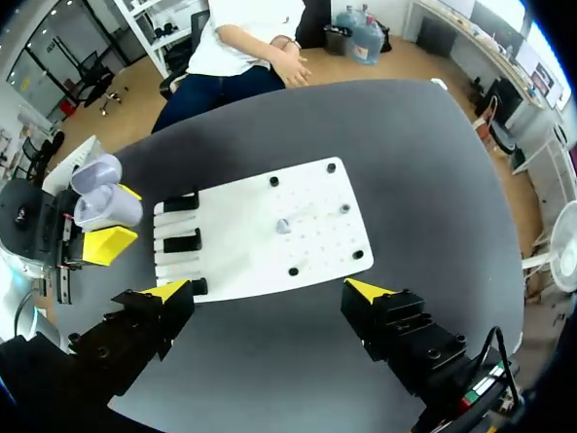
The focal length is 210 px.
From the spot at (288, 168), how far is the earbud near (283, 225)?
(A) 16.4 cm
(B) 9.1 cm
(B)
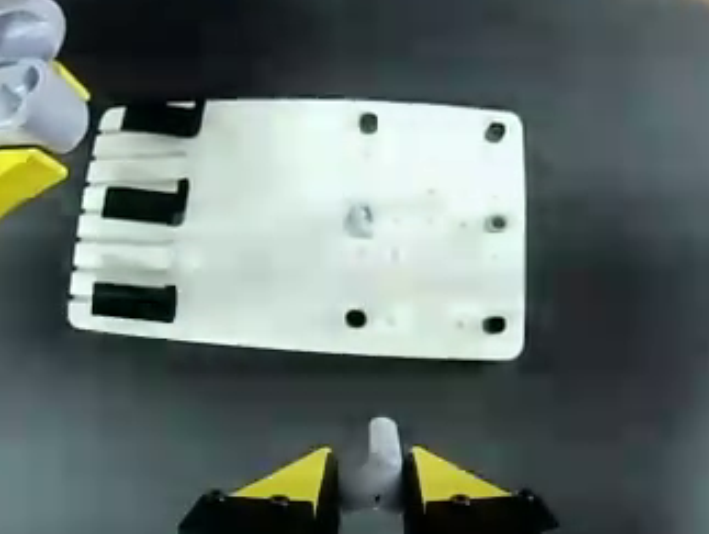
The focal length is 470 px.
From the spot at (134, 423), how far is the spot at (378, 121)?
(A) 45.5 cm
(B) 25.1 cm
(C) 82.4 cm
(B)
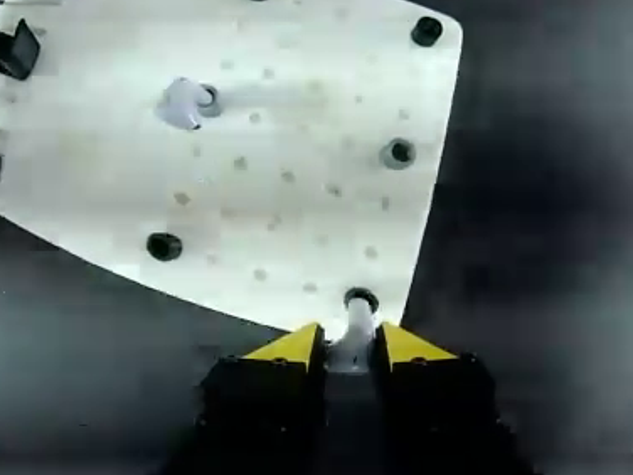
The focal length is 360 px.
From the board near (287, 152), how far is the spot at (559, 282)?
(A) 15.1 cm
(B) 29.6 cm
(A)
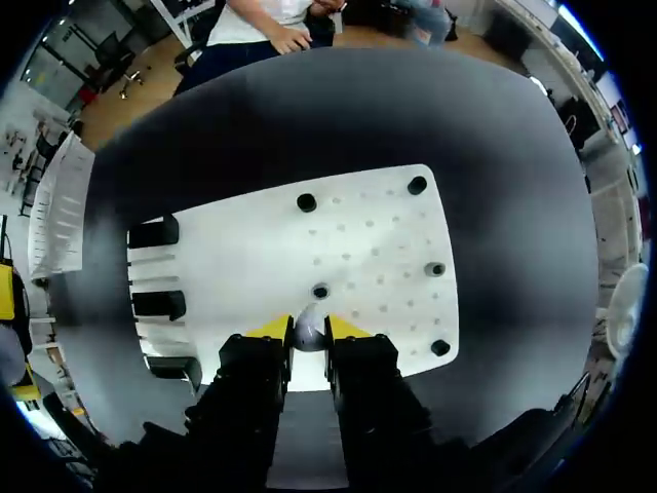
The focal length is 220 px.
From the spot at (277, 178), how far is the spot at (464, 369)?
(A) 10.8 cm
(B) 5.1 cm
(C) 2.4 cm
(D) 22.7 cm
(D)
